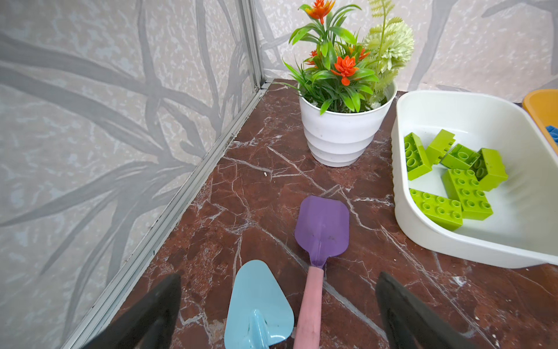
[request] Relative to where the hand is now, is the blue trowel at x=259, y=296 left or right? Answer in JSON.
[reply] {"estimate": "left"}
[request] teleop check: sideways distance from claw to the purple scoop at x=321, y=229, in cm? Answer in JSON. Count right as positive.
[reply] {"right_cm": 5.7}
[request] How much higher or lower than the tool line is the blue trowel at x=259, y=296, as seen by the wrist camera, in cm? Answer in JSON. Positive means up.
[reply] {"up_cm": -12.4}
